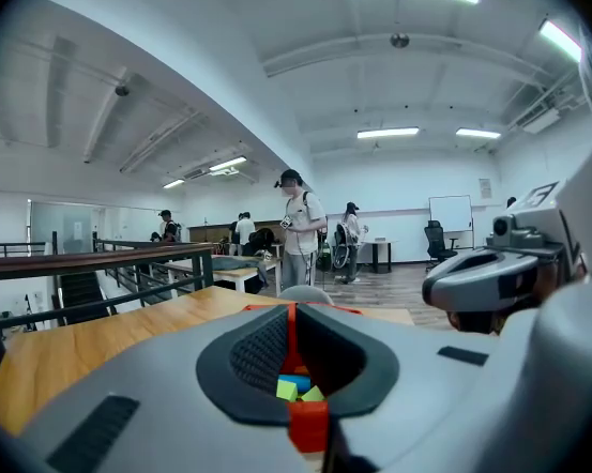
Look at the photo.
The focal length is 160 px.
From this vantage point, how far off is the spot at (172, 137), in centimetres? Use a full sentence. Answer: The spot at (172, 137) appears at a camera distance of 277.9 centimetres.
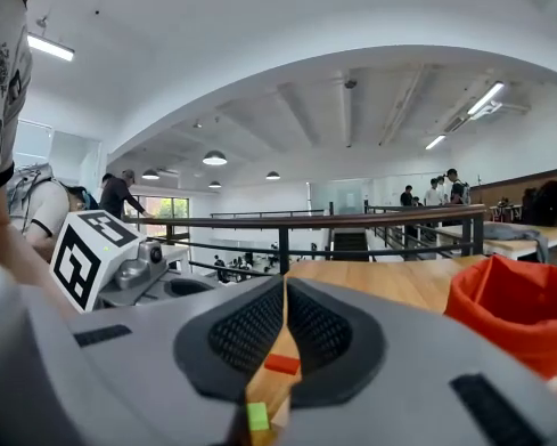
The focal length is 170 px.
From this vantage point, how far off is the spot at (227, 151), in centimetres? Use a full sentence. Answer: The spot at (227, 151) appears at a camera distance of 538.1 centimetres.
